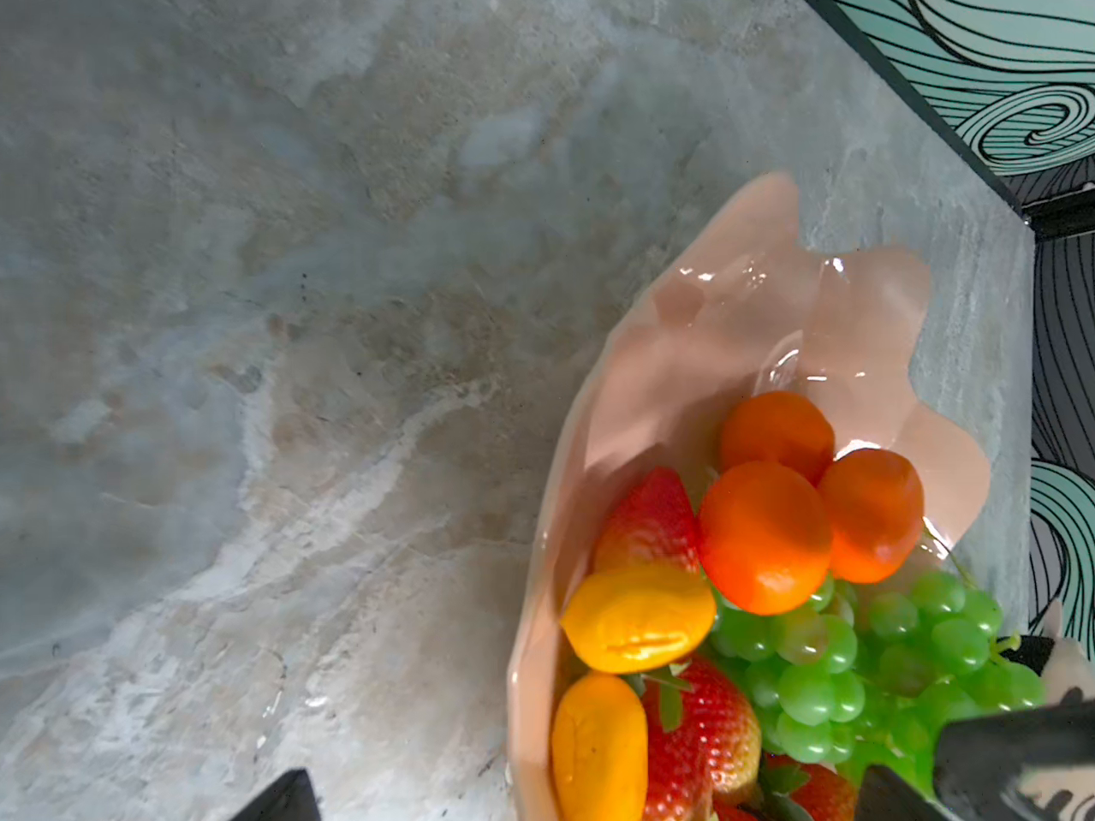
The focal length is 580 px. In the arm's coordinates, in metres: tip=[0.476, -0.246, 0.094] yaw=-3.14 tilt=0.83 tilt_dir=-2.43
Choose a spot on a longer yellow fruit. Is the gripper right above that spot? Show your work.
Longer yellow fruit: at (597, 738)
Spot straight below the gripper: (400, 669)
Error right in the picture ≈ 0.028 m
Error up in the picture ≈ -0.009 m
Picture right, in the arm's axes = (cos(yaw), sin(yaw)) = (cos(-3.14), sin(-3.14)) = (-1.000, -0.002)
Picture up, in the arm's axes = (-sin(yaw), cos(yaw)) = (0.002, -1.000)
Move = error right * picture right + error up * picture up = 0.028 * (-1.000, -0.002) + (-0.009) * (0.002, -1.000) = (-0.028, 0.009) m
Goal = tip + move = (0.476, -0.246) + (-0.028, 0.009) = (0.448, -0.237) m
Distance to move = sqrt((-0.028)^2 + 0.009^2) = 0.029 m
Lined up (within 0.02 m)? 0.029 >= 0.02, so no
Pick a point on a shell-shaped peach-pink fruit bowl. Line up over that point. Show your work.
Shell-shaped peach-pink fruit bowl: at (757, 317)
Spot straight below the gripper: (400, 669)
Error right in the picture ≈ 0.108 m
Error up in the picture ≈ 0.101 m
Picture right, in the arm's axes = (cos(yaw), sin(yaw)) = (cos(-3.14), sin(-3.14)) = (-1.000, -0.002)
Picture up, in the arm's axes = (-sin(yaw), cos(yaw)) = (0.002, -1.000)
Move = error right * picture right + error up * picture up = 0.108 * (-1.000, -0.002) + 0.101 * (0.002, -1.000) = (-0.108, -0.101) m
Goal = tip + move = (0.476, -0.246) + (-0.108, -0.101) = (0.368, -0.347) m
Distance to move = sqrt((-0.108)^2 + (-0.101)^2) = 0.148 m
Lined up before moving (within 0.02 m)? 0.148 >= 0.02, so no
